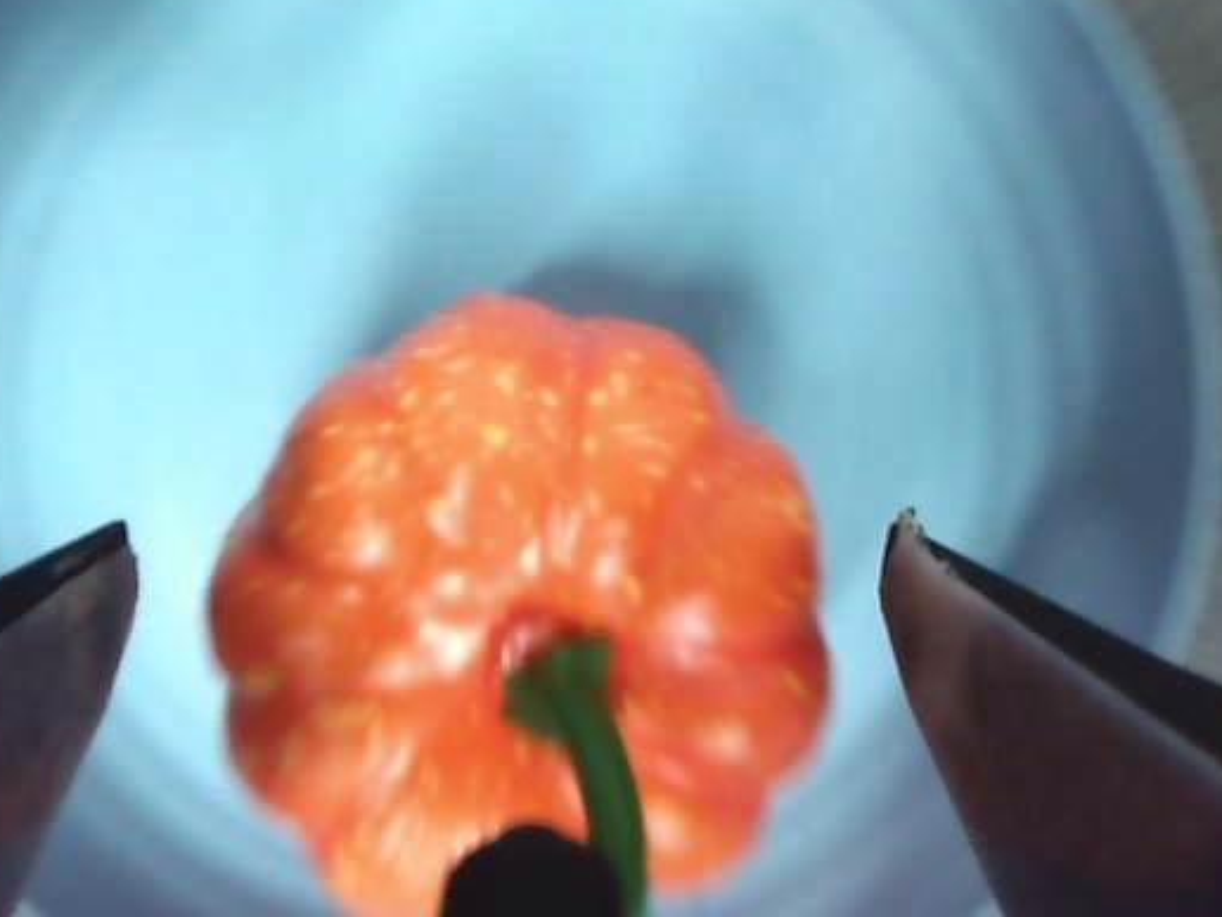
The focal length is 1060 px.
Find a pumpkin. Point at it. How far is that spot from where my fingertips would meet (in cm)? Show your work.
Where the fingertips would meet: pixel (512, 551), depth: about 13.4 cm
Pumpkin: pixel (517, 586), depth: about 11.8 cm
Forward = object depth - fingertip depth = 11.8 - 13.4 = -1.6 cm
Right of the fingertips: about 0.1 cm
Down from the fingertips: about 0.1 cm
Total distance = sqrt(forward^2 + right^2 + down^2) = sqrt((-1.6)^2 + 0.1^2 + 0.1^2) = 1.6 cm
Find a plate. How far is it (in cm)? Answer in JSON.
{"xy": [451, 86], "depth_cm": 17.6}
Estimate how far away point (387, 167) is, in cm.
17.7
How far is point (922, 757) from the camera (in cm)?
16.8
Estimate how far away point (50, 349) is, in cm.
17.4
